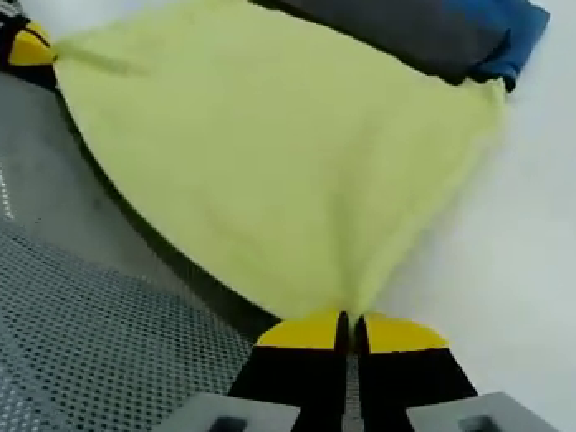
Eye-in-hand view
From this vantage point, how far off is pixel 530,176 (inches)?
8.1in.
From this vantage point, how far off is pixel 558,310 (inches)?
6.5in.
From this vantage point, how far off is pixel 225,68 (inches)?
10.2in.
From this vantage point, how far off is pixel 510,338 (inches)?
6.7in.
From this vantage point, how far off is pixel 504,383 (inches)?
6.3in.
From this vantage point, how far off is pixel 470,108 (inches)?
8.6in.
